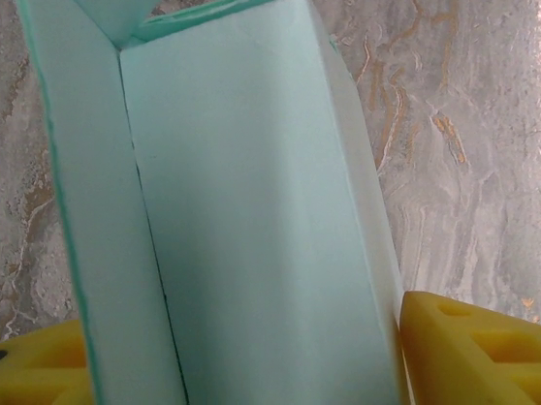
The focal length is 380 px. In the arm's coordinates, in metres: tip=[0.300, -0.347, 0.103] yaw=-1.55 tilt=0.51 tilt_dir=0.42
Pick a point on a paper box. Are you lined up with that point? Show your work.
Paper box: pixel (252, 212)
Spot straight below the gripper: (290, 316)
Gap right in the image ≈ -0.002 m
Gap up in the image ≈ 0.027 m
Image right, in the arm's axes = (cos(yaw), sin(yaw)) = (cos(-1.55), sin(-1.55)) = (0.021, -1.000)
Image up, in the arm's axes = (-sin(yaw), cos(yaw)) = (1.000, 0.021)
Move = gap right · image right + gap up · image up = -0.002 · (0.021, -1.000) + 0.027 · (1.000, 0.021) = (0.027, 0.003) m
Goal = tip + move = (0.300, -0.347) + (0.027, 0.003) = (0.327, -0.344) m
Distance to move = √(0.027² + 0.003²) = 0.027 m
Lined up (within 0.02 m)? 0.027 ≥ 0.02, so no
